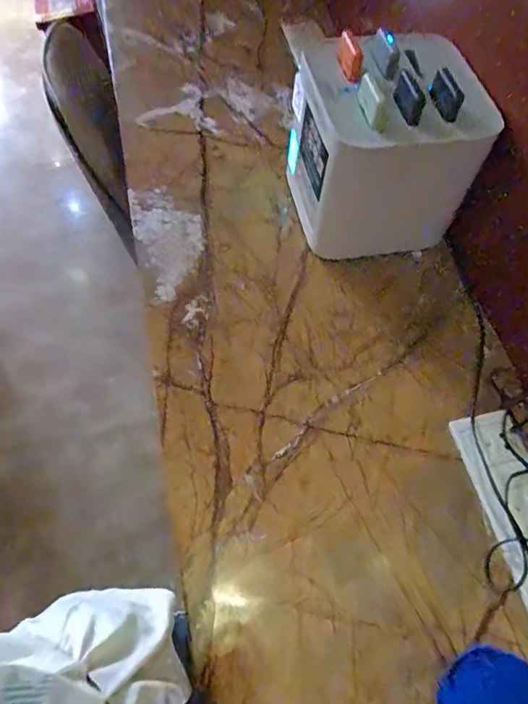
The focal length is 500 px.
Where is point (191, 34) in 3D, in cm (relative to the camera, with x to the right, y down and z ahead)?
(-15.3, -66.8, 104.5)

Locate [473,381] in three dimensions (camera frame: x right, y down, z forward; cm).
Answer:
(29.4, 4.1, 69.8)

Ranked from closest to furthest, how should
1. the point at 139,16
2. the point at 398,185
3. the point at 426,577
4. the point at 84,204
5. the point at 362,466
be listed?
the point at 426,577 < the point at 362,466 < the point at 398,185 < the point at 139,16 < the point at 84,204

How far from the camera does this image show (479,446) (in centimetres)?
66.0

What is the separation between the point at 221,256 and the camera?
0.790 m

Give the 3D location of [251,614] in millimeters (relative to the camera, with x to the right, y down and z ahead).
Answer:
(-14, 297, 562)

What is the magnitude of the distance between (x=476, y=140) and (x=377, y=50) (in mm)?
178

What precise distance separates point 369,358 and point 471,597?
0.322 meters

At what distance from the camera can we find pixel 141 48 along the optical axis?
3.436 feet

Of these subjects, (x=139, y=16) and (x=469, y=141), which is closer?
(x=469, y=141)

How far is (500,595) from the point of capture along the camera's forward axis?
0.569 m

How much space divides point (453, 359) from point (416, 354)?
0.170 feet

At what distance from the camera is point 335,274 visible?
0.786 m

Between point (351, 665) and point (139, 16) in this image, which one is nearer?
point (351, 665)

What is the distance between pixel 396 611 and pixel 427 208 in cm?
55.4

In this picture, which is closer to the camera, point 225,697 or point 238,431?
point 225,697

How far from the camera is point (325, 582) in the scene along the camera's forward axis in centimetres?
58.0

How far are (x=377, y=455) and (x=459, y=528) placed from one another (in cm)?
12.9

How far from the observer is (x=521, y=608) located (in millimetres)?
561

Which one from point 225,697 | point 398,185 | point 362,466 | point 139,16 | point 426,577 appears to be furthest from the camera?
point 139,16

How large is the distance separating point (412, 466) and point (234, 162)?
1.990 ft

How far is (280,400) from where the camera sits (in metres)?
0.687

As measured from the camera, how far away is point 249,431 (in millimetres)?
664
